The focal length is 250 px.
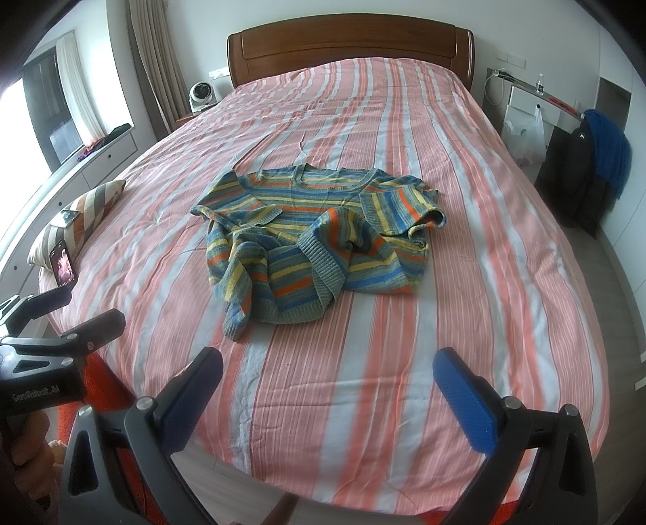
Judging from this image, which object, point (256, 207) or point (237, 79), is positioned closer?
point (256, 207)

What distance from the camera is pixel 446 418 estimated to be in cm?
21.6

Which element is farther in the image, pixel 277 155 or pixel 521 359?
pixel 277 155

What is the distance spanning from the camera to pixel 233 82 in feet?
4.715

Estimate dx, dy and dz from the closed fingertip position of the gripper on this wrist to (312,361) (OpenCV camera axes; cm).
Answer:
(-1.5, 5.4, 13.3)

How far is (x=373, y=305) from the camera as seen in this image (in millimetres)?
294

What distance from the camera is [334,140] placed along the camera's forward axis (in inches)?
24.36

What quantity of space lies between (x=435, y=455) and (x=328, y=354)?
17.2 cm

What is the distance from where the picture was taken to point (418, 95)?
0.988 m

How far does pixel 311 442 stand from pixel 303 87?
5.304 feet

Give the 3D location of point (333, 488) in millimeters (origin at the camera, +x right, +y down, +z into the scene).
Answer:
(9, 229, 200)

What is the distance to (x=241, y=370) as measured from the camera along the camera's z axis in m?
0.264

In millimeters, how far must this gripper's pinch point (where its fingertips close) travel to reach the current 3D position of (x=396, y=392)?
157

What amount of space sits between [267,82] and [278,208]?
1.554m

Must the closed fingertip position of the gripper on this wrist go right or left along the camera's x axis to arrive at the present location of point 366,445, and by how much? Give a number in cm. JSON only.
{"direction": "right", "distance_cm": 4.2}

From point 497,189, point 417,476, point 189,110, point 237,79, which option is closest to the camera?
point 417,476

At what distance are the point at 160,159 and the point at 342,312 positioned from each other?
0.913 m

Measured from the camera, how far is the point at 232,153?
0.616 metres

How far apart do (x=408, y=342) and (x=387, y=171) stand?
0.386 metres

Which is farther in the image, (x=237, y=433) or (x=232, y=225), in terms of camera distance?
(x=232, y=225)

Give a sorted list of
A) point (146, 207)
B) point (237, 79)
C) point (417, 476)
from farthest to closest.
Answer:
point (237, 79) > point (146, 207) > point (417, 476)

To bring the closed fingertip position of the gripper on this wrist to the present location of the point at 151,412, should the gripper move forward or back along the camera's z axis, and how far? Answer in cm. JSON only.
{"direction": "back", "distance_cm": 7.1}

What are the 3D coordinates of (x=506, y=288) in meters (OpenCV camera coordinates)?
(0.271, 0.015, 0.301)

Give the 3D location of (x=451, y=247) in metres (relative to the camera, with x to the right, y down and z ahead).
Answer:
(0.199, -0.048, 0.355)

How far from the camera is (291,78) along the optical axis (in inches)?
49.04

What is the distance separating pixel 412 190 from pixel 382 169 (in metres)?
0.128

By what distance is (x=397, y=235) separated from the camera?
0.374 metres
